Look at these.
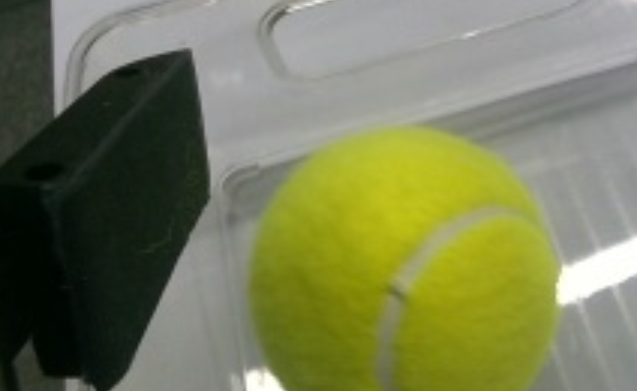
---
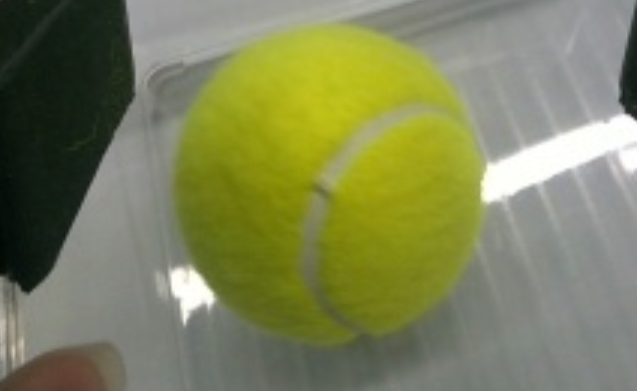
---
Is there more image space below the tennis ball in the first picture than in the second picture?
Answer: no
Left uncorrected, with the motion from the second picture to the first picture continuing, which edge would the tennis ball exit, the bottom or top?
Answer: bottom
